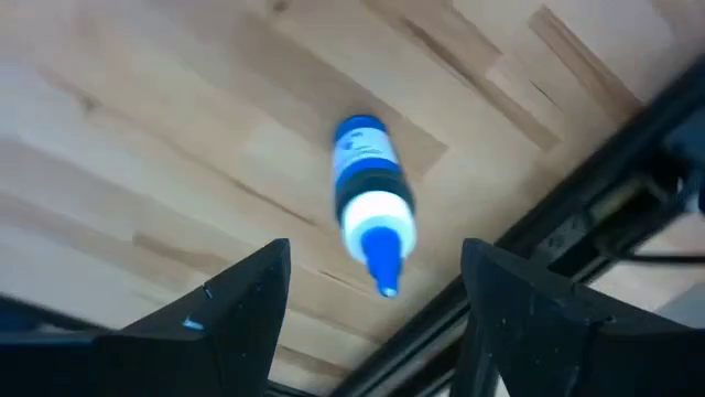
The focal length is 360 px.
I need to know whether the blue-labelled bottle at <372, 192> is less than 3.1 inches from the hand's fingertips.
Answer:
yep
